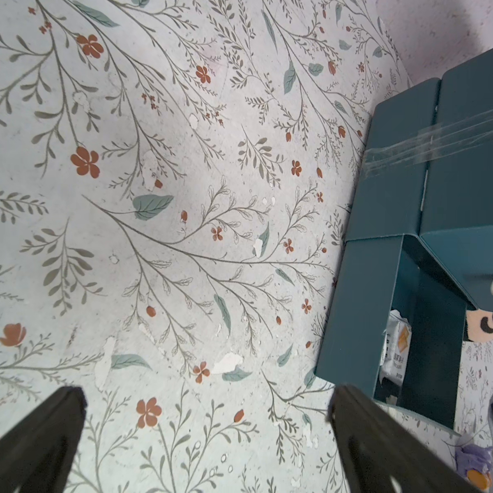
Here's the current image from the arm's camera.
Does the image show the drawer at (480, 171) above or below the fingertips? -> above
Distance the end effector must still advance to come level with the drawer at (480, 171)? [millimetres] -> 175
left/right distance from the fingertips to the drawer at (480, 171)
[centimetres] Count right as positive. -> +22.9
